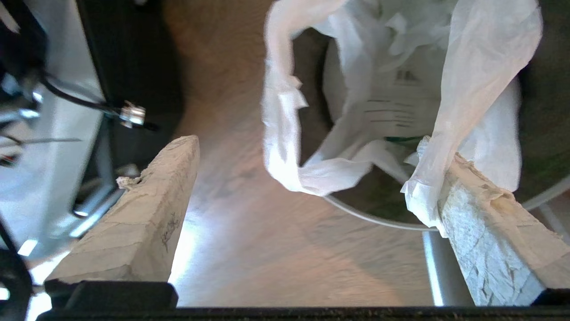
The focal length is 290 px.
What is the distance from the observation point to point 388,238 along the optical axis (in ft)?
1.77

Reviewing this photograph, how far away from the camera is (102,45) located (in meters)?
0.36

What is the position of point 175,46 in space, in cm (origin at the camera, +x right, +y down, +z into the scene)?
(-23.1, -24.1, 60.0)

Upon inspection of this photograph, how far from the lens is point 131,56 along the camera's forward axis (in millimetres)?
405

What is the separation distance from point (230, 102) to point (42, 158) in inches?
12.94

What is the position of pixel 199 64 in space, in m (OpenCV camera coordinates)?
(-0.178, -0.199, 0.593)

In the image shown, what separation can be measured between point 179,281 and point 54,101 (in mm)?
612

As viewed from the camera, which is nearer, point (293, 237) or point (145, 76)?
point (145, 76)

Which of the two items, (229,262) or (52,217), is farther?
(229,262)

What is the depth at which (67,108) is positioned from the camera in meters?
0.40

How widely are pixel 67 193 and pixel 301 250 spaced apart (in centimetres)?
45.0

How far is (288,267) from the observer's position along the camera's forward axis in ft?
2.17

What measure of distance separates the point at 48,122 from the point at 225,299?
0.60 m

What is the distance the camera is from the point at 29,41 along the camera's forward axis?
412 mm

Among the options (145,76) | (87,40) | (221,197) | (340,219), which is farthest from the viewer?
(221,197)

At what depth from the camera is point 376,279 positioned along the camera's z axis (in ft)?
1.88

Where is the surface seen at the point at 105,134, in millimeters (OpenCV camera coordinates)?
(-266, -40, 423)

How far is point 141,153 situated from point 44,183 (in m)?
0.15

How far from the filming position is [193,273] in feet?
2.62

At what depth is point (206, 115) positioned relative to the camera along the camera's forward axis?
2.047ft

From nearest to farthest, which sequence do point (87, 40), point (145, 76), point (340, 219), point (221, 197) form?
point (87, 40) → point (145, 76) → point (340, 219) → point (221, 197)

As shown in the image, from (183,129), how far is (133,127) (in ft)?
0.81

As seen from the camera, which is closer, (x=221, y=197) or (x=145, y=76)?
(x=145, y=76)
